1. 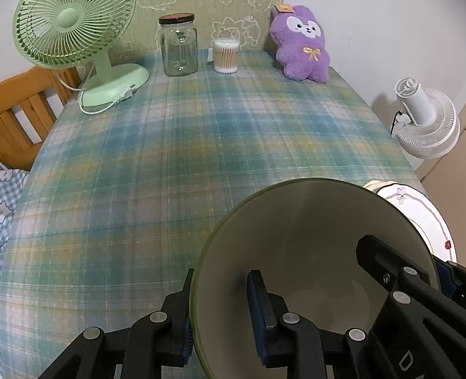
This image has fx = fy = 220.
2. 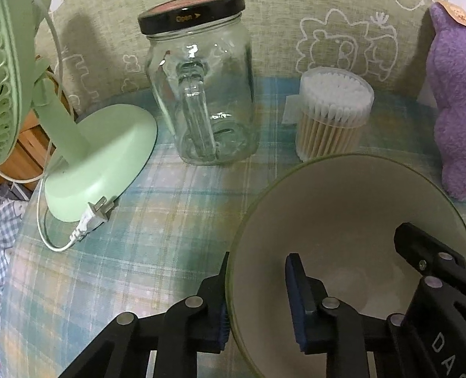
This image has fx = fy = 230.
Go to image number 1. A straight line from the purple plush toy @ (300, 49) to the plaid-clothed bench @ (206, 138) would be 32.3 cm long.
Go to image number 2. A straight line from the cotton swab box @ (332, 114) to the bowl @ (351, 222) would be 7.3 cm long.
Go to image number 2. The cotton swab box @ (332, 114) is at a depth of 13.9 cm.
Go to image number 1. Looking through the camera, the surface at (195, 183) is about 26.8 cm away.
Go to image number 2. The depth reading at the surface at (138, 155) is 22.1 cm.
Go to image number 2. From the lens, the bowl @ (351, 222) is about 12.4 cm away.
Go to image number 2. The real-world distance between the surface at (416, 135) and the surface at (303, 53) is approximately 16.7 cm.
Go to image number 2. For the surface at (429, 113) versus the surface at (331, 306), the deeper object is the surface at (429, 113).
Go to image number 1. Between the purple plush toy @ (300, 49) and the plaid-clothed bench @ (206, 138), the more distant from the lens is the purple plush toy.
